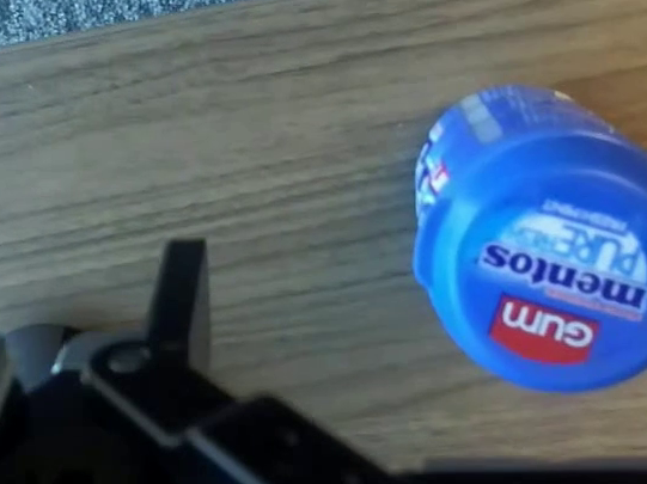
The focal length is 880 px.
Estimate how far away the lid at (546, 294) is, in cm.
17.9
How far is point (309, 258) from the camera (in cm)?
28.7
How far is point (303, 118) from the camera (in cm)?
27.7
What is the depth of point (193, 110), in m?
0.281
